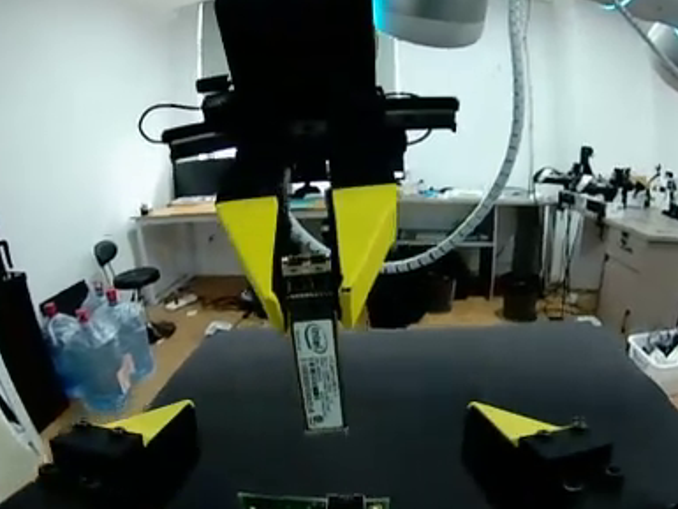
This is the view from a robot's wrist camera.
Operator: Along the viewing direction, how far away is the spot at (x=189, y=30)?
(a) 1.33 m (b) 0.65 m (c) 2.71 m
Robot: c
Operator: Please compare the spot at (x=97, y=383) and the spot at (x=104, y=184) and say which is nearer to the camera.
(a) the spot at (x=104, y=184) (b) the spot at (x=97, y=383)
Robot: b
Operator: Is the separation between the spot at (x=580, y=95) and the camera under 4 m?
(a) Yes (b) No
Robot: a
